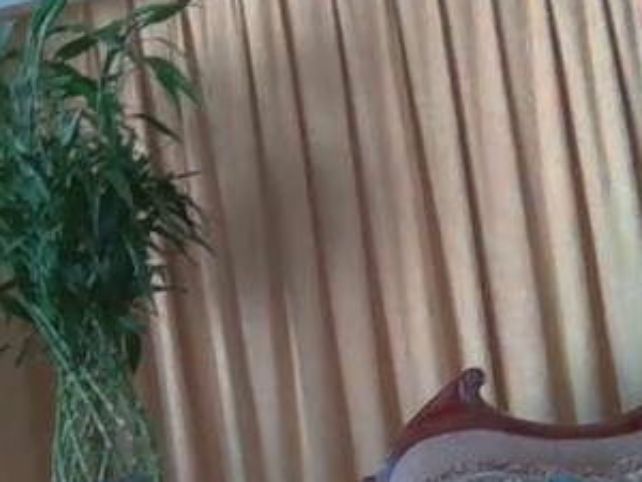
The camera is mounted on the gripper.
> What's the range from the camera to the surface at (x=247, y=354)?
Somewhere near 292.3 centimeters.
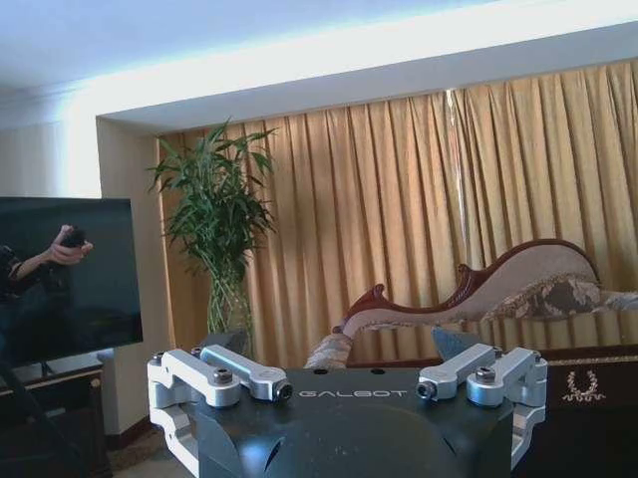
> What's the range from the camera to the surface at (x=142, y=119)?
Somewhere near 285.9 centimeters.
